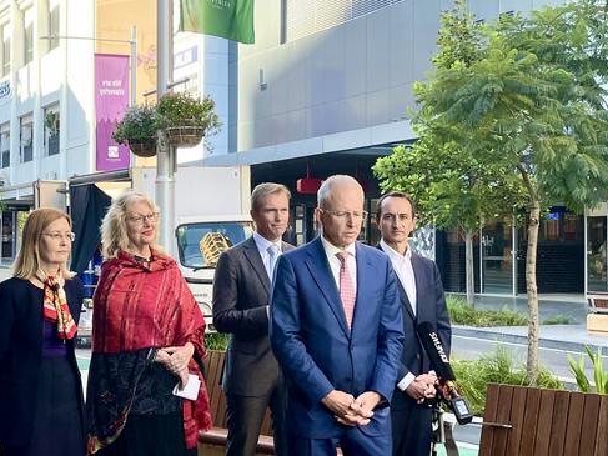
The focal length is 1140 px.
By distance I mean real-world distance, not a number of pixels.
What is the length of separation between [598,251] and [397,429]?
2894cm

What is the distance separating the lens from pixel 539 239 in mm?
36595

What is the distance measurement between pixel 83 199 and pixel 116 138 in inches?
175

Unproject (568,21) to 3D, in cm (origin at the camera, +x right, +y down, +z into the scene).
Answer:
(329, -256, 1421)

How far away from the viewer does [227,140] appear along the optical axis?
4810cm

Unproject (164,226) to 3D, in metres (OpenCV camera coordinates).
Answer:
(-1.58, -0.01, 12.83)

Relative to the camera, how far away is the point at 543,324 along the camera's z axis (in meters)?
24.7

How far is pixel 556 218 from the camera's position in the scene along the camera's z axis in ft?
120

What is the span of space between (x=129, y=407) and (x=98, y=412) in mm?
195

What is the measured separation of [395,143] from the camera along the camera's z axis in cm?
3134

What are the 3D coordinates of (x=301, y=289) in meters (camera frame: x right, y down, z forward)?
(-0.01, 0.27, 4.99)

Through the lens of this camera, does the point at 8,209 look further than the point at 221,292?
Yes

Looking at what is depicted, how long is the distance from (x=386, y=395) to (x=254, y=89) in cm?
4087

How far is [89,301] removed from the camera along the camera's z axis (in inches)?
671

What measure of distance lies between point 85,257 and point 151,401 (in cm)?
1281

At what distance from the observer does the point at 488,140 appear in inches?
538

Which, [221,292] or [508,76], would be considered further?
[508,76]

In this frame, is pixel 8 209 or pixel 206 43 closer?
pixel 206 43

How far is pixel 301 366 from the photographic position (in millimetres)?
4841

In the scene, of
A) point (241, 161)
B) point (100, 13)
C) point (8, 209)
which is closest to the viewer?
point (241, 161)

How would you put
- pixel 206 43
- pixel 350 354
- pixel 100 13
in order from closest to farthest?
1. pixel 350 354
2. pixel 206 43
3. pixel 100 13

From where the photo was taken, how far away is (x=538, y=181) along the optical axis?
48.5ft

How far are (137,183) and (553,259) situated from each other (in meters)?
22.1
